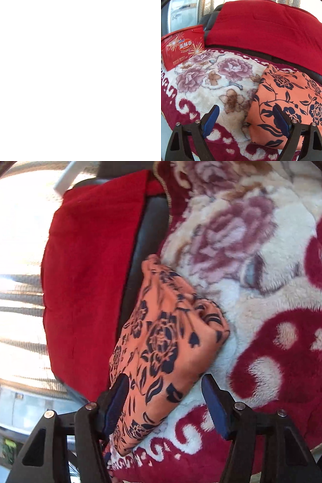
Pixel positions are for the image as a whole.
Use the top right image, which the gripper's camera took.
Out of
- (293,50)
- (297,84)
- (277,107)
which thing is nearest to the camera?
(277,107)

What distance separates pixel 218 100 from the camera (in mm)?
188

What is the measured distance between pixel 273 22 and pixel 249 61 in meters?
0.351

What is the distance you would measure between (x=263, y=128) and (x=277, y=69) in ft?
0.943

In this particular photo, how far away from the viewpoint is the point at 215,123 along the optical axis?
0.148 m

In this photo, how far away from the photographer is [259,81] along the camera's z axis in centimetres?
26.0

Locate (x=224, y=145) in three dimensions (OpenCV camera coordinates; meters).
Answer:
(-0.038, 0.134, 0.114)

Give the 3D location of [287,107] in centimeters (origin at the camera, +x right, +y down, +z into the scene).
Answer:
(10.1, 6.0, 13.8)

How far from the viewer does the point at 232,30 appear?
44.3 centimetres

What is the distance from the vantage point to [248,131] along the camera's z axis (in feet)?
0.472

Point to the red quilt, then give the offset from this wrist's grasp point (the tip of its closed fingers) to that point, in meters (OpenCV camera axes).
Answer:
(270, 32), offset (0.168, -0.345, 0.252)

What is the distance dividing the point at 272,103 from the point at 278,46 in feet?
1.230

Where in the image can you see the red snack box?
(181, 49)

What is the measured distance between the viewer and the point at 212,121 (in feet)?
0.264

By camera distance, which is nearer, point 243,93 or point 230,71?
point 243,93

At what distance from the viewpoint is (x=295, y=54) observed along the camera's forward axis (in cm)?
34.4

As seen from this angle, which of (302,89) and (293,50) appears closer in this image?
(302,89)

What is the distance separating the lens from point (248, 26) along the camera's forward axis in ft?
1.362

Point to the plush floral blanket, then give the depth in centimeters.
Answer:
[206, 86], 20.9 centimeters

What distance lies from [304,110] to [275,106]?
0.113 metres
